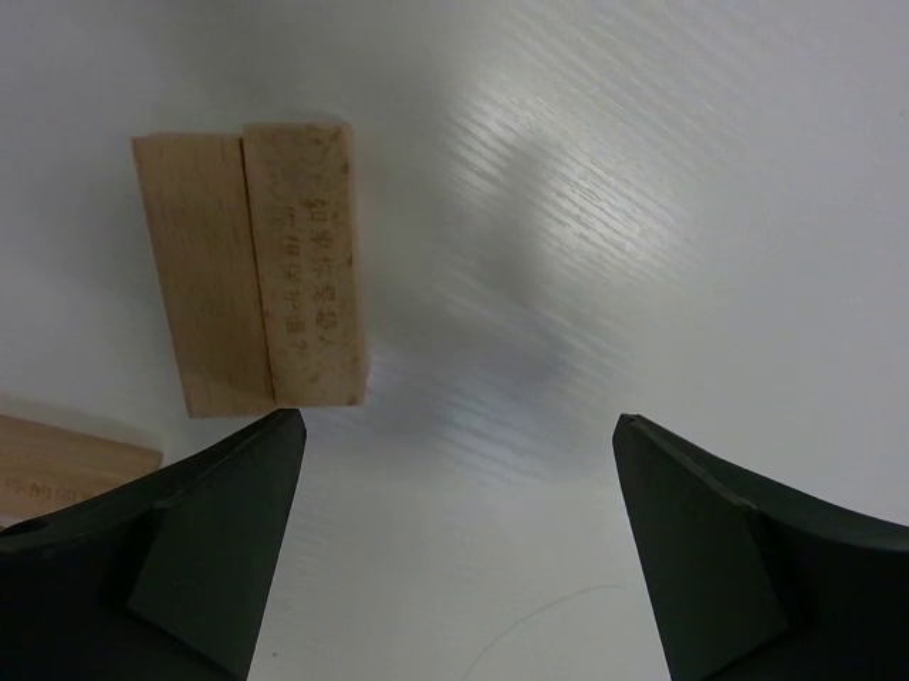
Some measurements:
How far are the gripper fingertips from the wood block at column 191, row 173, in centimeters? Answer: 8.9 centimetres.
